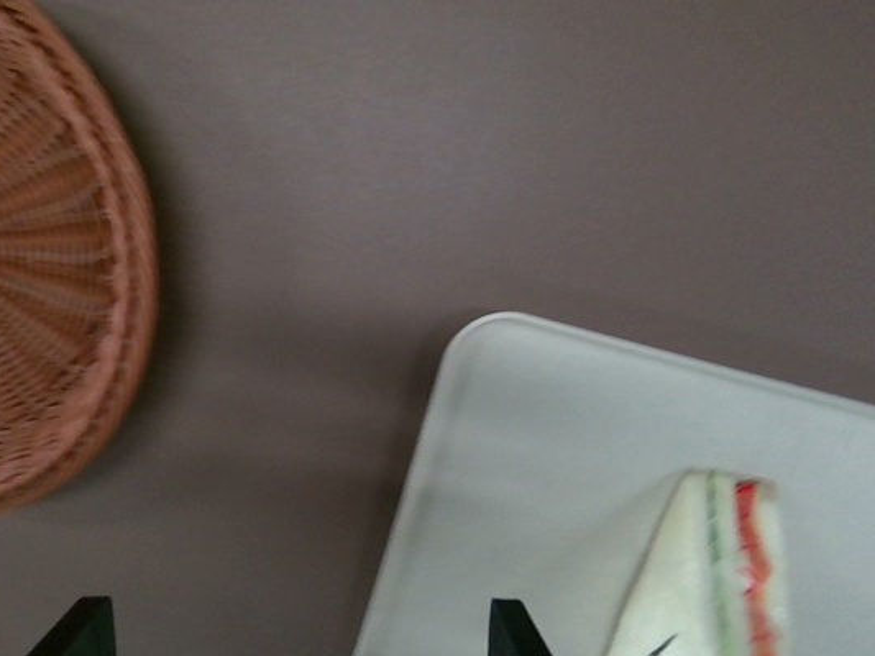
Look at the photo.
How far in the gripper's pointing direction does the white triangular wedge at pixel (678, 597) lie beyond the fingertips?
That'd be 18.4 cm.
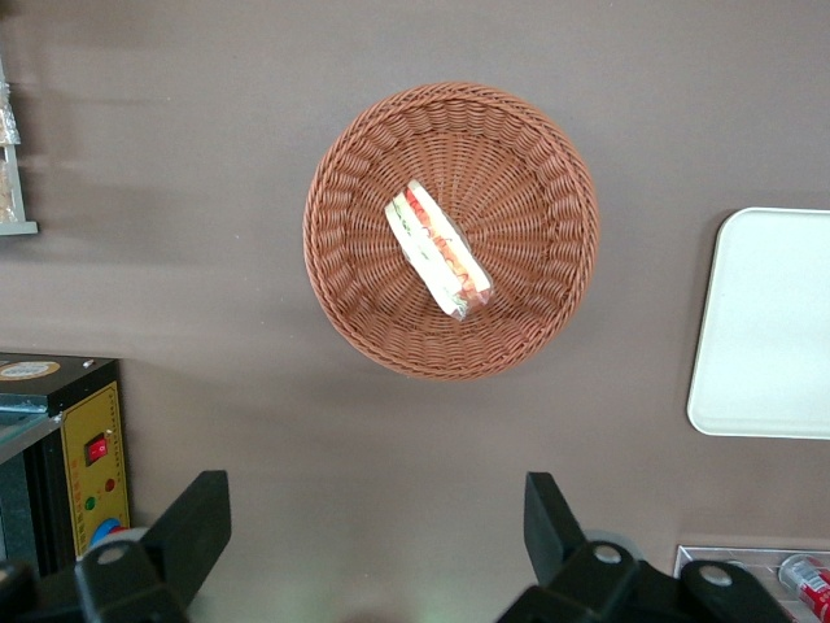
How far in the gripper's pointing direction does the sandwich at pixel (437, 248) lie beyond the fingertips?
That'd be 32.3 cm.
